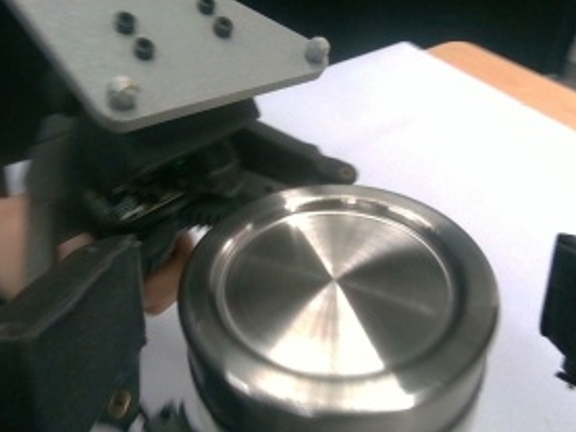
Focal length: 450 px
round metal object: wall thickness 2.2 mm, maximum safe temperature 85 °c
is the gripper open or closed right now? looks open
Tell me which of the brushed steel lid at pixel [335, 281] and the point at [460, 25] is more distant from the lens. the point at [460, 25]
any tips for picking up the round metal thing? grip it evenly by the sides
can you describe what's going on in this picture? a shiny round metal object sits in the foreground, with dark gripper jaws at the left and right edges. behind it there's another mechanical device with a grey plate and screws, and part of a hand is visible at the left. it's all over a white surface, with a bit of wood-coloured surface in the top right.
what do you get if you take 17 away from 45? 28
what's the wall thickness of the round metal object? its wall thickness is 2.2 mm.
